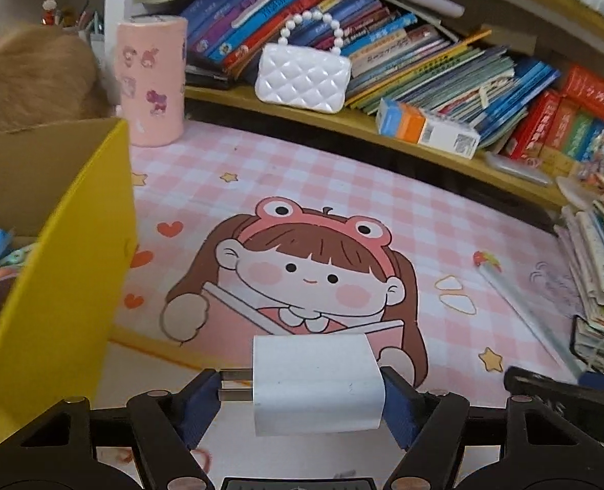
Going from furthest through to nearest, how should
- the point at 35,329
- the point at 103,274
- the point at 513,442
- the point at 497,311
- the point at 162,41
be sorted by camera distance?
the point at 162,41 > the point at 497,311 > the point at 103,274 > the point at 35,329 > the point at 513,442

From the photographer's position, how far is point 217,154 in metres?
0.460

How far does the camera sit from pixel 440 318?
0.315m

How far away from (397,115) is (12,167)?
17.66 inches

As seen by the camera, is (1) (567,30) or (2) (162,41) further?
(1) (567,30)

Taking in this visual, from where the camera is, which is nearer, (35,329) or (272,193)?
(35,329)

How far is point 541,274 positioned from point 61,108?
2.208 ft

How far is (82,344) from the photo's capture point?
188 millimetres

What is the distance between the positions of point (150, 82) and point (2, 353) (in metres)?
0.382

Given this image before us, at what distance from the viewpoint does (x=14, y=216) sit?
0.273 metres

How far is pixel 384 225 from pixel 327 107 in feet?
0.683

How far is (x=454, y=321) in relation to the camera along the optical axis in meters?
0.315

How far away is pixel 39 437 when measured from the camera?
2.57 inches

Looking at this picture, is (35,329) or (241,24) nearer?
(35,329)

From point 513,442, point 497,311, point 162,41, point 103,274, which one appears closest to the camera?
point 513,442

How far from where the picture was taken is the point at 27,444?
61 mm

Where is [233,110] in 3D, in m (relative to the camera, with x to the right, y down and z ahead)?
(-0.103, -0.208, 0.555)

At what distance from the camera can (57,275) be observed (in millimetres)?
154

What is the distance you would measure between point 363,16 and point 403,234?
32.5 centimetres

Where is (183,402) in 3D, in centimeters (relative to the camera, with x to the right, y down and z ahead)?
(-3.4, 4.4, 9.8)

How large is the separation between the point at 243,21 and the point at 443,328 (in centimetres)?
50.4

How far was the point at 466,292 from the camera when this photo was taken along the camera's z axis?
1.143ft

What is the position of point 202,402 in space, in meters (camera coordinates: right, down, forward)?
(-0.031, 0.049, 0.108)
